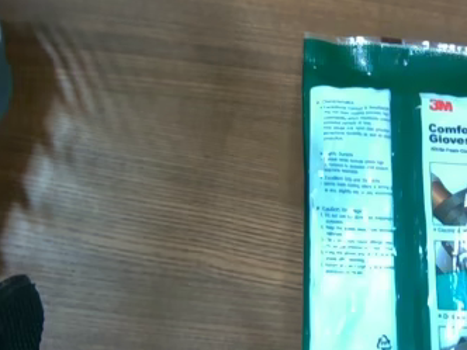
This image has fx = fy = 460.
gripper advance to level with the package at [408, 252]:
14 cm
the package at [408, 252] side relative to gripper (left/right):
Right
